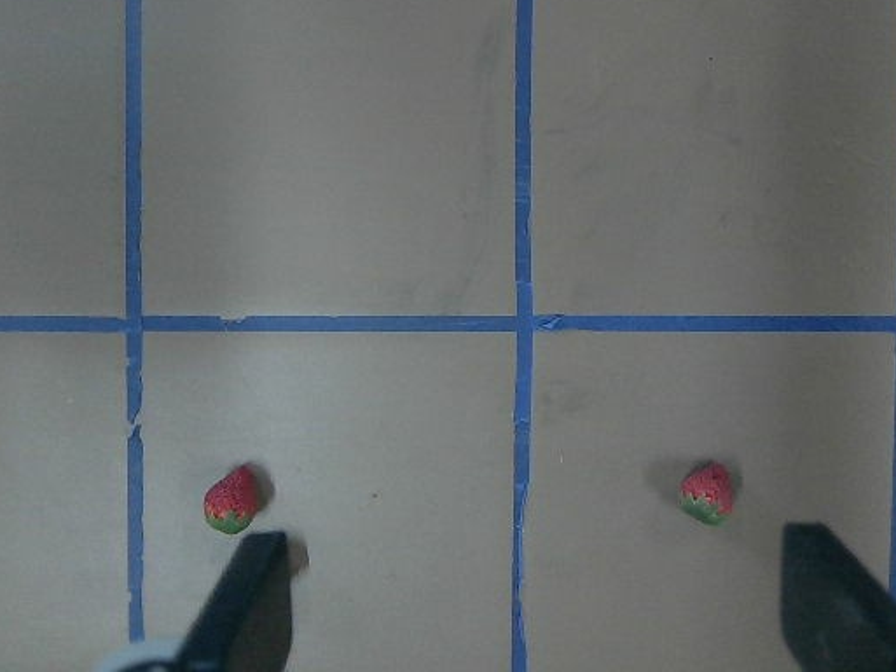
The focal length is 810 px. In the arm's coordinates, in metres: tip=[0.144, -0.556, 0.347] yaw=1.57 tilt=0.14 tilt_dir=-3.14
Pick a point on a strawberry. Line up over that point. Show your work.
Strawberry: pixel (231, 501)
Going straight down, the gripper lands at: (496, 366)
Offset right in the picture ≈ -0.160 m
Offset up in the picture ≈ -0.073 m
Picture right, in the arm's axes = (cos(yaw), sin(yaw)) = (cos(1.57), sin(1.57)) = (0.001, 1.000)
Picture up, in the arm's axes = (-sin(yaw), cos(yaw)) = (-1.000, 0.001)
Move = offset right × picture right + offset up × picture up = -0.160 × (0.001, 1.000) + (-0.073) × (-1.000, 0.001) = (0.073, -0.160) m
Target = tip + move = (0.144, -0.556) + (0.073, -0.160) = (0.217, -0.716) m
Distance to move = √(0.073² + (-0.160)²) = 0.176 m
Lined up to begin with (within 0.02 m)? 0.176 ≥ 0.02, so no
